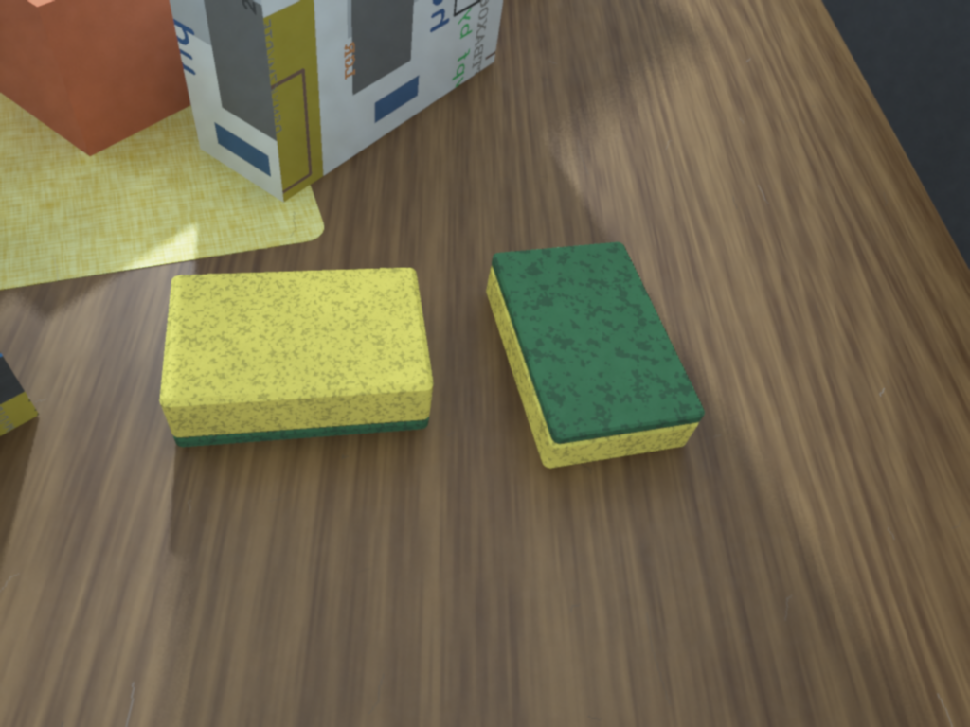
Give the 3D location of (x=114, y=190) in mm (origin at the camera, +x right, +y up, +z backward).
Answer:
(-174, 81, -357)

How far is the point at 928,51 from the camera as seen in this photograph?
0.444 m

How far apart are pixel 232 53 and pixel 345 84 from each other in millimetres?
55

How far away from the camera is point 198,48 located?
0.330 meters

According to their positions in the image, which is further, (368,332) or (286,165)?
(286,165)

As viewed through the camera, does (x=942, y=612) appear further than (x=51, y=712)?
Yes

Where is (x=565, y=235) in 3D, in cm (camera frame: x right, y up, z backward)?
(4.0, 6.4, -37.9)

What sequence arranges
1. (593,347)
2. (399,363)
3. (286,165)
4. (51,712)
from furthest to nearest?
(286,165) > (593,347) > (399,363) > (51,712)

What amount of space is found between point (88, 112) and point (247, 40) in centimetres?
10.3

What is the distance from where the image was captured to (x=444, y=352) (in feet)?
1.067

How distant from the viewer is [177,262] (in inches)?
13.25

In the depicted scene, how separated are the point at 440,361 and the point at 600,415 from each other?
7.5 cm

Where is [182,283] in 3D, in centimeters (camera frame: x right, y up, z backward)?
(-11.6, 3.1, -29.1)

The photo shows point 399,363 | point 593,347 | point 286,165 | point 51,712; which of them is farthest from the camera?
point 286,165

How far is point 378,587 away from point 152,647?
0.237 feet

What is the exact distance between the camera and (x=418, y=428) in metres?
0.299

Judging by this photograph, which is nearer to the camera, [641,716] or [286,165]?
[641,716]

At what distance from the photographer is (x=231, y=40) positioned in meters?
0.312

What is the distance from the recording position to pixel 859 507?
30.5 cm

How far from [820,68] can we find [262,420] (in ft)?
1.440

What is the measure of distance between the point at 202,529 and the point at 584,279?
0.591ft

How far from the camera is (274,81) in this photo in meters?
0.316

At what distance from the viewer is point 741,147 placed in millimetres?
442
